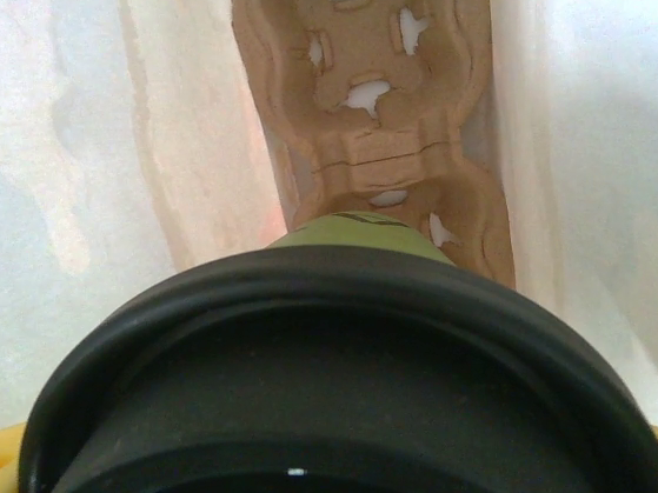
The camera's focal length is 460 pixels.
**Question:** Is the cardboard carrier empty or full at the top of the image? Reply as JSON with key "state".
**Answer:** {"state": "empty"}

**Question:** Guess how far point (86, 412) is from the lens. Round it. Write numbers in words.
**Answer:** seven centimetres

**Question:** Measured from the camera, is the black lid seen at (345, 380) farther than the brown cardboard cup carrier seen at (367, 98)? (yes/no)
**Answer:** no

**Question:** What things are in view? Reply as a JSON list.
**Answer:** ["black rounded lid", "green cup", "brown cardboard cup carrier", "whitish paper-like surface"]

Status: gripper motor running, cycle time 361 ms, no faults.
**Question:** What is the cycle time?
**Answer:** 361 ms

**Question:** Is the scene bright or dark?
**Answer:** Bright

